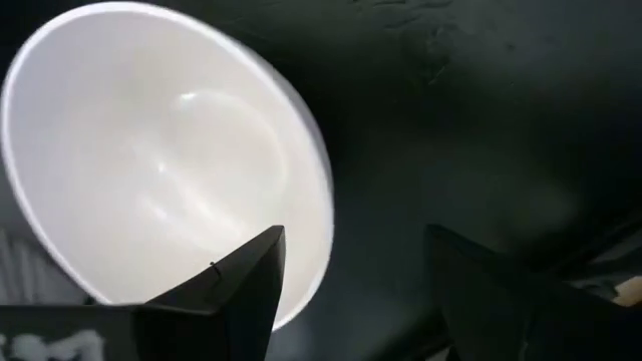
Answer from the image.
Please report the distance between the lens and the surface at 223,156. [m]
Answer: 0.193 m.
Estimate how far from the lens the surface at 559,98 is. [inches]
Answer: 6.0 in.
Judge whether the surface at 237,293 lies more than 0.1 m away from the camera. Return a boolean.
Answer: False
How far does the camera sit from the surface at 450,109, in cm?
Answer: 16.4 cm.
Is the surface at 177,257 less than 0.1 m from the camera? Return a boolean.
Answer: False
